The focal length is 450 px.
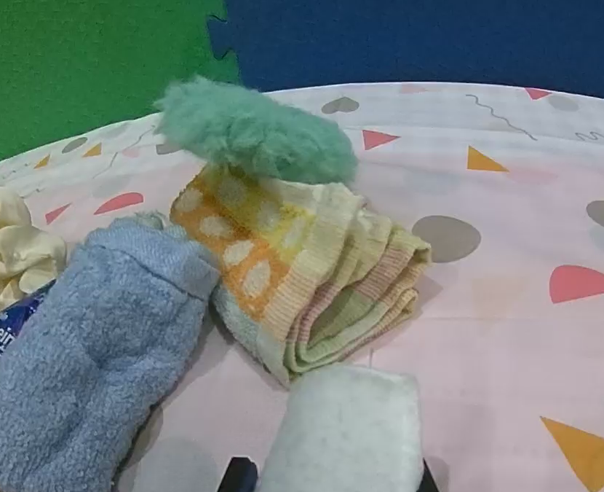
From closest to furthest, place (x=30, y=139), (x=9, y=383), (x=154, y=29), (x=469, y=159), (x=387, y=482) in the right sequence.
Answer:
(x=387, y=482)
(x=9, y=383)
(x=469, y=159)
(x=154, y=29)
(x=30, y=139)

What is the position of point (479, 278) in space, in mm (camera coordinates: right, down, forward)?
(73, 11, 174)

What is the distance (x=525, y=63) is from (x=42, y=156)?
517 mm

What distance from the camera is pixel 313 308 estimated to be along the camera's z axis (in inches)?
5.46

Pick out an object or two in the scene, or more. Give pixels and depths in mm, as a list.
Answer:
- folded striped towel (325,278): 136 mm
- blue fluffy cloth (92,358): 133 mm

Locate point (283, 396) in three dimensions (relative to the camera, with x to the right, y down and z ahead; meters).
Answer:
(-0.007, 0.050, 0.144)

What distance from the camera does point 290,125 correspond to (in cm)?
16.7

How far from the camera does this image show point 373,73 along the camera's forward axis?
0.402 meters

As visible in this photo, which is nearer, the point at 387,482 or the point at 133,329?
the point at 387,482

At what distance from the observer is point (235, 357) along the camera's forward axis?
16.2 cm

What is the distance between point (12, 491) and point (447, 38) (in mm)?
435

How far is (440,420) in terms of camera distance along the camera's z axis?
126 mm

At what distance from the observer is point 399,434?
0.299 feet

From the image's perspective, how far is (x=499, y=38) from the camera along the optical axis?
353 mm

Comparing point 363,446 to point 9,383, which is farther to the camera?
point 9,383

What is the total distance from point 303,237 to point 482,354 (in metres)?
0.074

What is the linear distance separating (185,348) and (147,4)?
0.405 metres

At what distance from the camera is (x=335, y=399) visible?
98 mm
